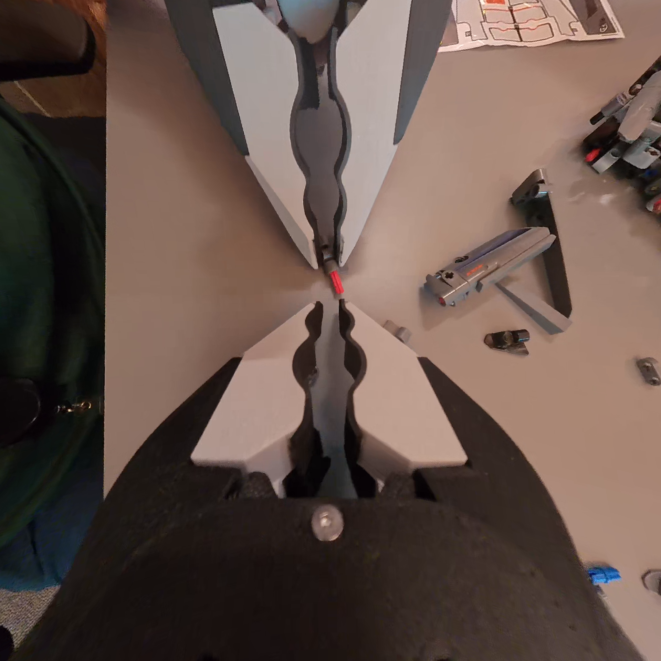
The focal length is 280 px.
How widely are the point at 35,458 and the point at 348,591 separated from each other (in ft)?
0.675

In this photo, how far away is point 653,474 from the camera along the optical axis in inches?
5.74

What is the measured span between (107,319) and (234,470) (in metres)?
0.146

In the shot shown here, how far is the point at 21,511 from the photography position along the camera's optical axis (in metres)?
0.161

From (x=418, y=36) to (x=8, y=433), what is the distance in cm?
23.1

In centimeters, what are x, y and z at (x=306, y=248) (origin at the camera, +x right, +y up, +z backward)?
(-1.3, 4.3, -14.7)

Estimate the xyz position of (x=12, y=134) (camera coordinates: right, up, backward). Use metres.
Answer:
(-0.172, 0.106, -0.150)

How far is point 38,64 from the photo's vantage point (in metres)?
0.273

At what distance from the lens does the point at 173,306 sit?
0.159 meters

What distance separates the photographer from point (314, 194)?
0.584 ft

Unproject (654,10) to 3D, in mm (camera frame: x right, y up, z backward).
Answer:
(259, 256, -222)

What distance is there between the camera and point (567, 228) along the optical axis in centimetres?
17.7

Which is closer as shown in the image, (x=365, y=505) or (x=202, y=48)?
(x=365, y=505)

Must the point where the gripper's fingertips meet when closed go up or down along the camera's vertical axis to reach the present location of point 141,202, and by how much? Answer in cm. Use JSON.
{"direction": "up", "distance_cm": 6.5}

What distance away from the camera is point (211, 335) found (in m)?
0.156

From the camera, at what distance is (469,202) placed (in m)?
0.180

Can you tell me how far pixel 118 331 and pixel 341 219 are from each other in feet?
0.447

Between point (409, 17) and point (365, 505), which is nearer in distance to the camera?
point (365, 505)

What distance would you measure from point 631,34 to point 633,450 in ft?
1.016

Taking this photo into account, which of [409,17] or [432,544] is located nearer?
[432,544]

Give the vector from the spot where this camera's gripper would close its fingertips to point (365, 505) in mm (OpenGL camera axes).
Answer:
(6, -48, 101)

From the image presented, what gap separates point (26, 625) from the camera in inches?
27.93

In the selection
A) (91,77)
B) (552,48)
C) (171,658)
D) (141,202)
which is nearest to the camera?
(171,658)

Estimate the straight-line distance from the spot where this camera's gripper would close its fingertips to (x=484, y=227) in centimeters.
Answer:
11.3

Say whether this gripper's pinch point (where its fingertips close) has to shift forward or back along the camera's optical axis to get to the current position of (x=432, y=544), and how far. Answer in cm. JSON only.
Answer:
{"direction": "back", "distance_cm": 10.6}

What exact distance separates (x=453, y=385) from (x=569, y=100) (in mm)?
255

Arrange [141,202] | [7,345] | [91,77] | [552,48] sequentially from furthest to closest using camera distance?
1. [91,77]
2. [552,48]
3. [141,202]
4. [7,345]
